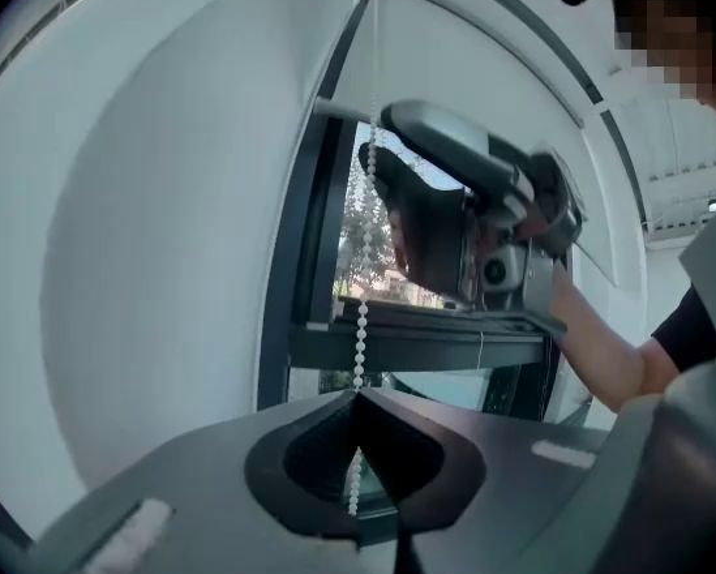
- the spot at x=442, y=359 depth (from camera): 0.35m
- depth at the spot at x=402, y=124: 0.10m
- depth of the spot at x=475, y=360: 0.37m
- the spot at x=398, y=317 camera range: 0.32m
- the spot at x=498, y=294 distance to camera: 0.10m
- true distance the spot at x=301, y=444 to the spot at x=498, y=294: 0.12m
- the spot at x=402, y=124 / the spot at x=475, y=360 distance: 0.44m
